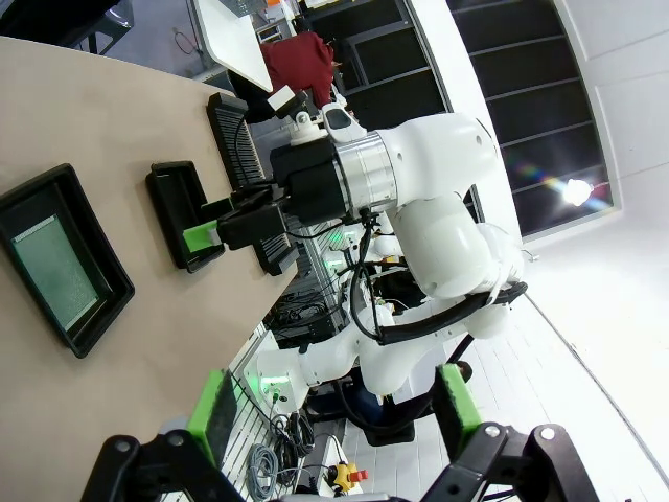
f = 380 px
Camera-to-black slotted rack seen at <243, 146> range (centimetres)? Just the number.
97.6
i need the depth for point <446, 189>
Report lengths in centimetres. Just the number.
39.5
What's the camera's distance to the green BCB seen at <52, 267> (centimetres)? Just the number.
34.4
What is the range offset of point <567, 28> behind point <592, 431> (centimetres)? Just the number.
188.5
Tell me how far into the scene point <220, 49> sits, measured from the camera. Report lengths in centimetres. Just the number.
103.4
Say which is nearer to the lens: point <569, 366> or point <384, 181>.
point <384, 181>
